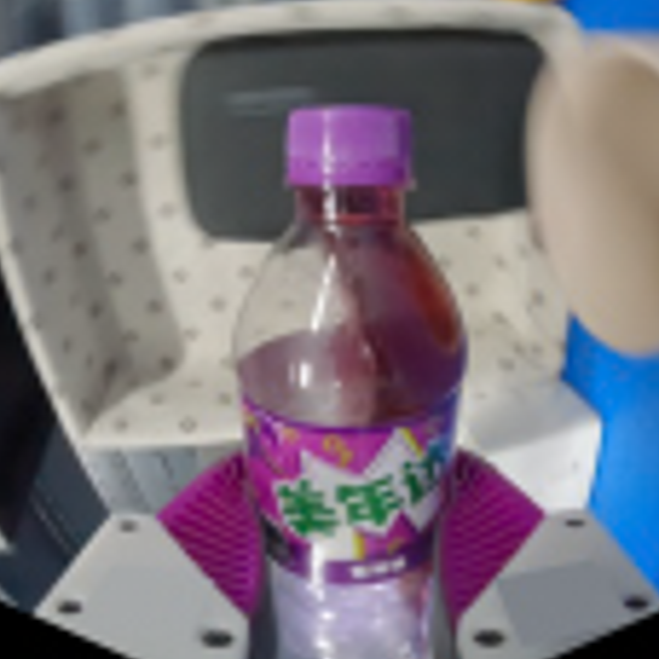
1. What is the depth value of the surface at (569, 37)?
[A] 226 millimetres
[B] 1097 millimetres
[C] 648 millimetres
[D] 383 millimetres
[A]
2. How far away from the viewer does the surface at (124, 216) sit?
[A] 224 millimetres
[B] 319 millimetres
[B]
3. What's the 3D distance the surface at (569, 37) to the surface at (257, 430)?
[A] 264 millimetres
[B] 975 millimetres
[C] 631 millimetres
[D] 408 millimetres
[A]
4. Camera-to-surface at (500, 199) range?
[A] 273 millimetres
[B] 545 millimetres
[A]
